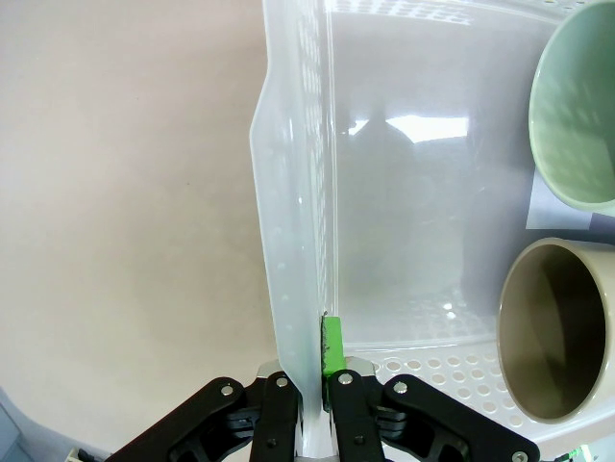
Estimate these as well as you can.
From the look of it, the basket seen at <288, 192> is 8.4 centimetres from the camera.
Along the optical axis, the spot at pixel <404, 214> lies beyond the spot at pixel <203, 39> by 3.5 centimetres.
The z-distance from the camera to the spot at pixel <181, 252> is 19.1 centimetres.
